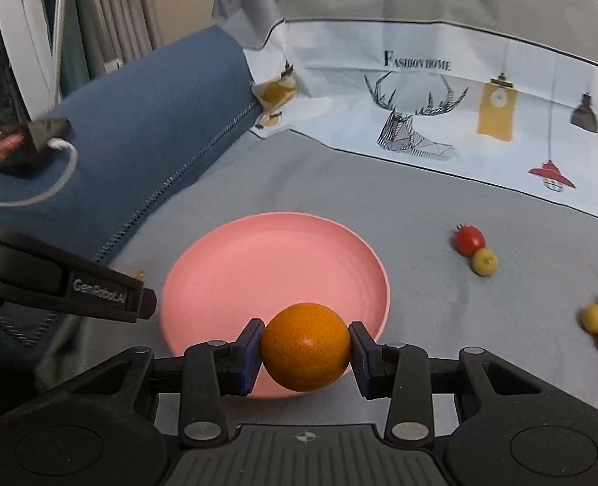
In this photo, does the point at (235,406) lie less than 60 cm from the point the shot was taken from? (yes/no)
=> Yes
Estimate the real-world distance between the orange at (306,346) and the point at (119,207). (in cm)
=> 31.1 cm
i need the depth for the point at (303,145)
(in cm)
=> 49.8 cm
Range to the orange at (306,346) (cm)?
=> 11.5 cm
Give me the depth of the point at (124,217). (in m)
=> 0.356 m
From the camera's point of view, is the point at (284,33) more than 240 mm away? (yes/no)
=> Yes
